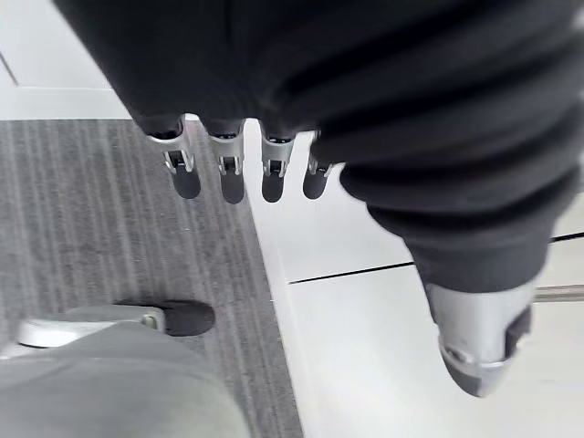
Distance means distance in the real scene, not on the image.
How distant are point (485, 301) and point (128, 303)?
58.1cm

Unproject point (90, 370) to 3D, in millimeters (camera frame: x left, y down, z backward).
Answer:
(96, 66, -126)

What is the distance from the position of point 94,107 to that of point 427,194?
72.5cm

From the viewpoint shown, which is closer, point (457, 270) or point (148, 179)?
point (457, 270)

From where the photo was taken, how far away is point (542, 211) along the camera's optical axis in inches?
2.58

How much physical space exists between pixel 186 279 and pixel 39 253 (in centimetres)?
24.2

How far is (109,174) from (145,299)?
0.262 metres

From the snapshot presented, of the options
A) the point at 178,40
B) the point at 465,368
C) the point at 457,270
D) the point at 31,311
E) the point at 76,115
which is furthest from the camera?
the point at 76,115

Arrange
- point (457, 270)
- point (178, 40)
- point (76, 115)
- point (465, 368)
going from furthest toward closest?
point (76, 115), point (465, 368), point (457, 270), point (178, 40)

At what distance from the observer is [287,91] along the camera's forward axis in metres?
0.062

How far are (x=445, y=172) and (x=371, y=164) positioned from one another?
1.6cm

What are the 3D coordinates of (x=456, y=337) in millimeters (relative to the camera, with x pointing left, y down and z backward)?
(-60, 42, -107)

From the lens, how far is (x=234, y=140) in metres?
0.157

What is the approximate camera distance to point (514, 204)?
2.51 inches

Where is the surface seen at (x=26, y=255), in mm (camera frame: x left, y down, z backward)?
(463, 49, -462)

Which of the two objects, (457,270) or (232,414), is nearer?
(457,270)

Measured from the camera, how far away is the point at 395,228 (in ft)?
0.253

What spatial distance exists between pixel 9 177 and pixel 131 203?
0.191 meters

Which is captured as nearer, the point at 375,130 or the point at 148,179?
the point at 375,130

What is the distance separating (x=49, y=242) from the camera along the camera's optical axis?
0.480m

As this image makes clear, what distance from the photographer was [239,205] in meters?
0.660

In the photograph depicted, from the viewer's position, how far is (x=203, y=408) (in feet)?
0.431

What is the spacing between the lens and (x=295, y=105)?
2.53 inches
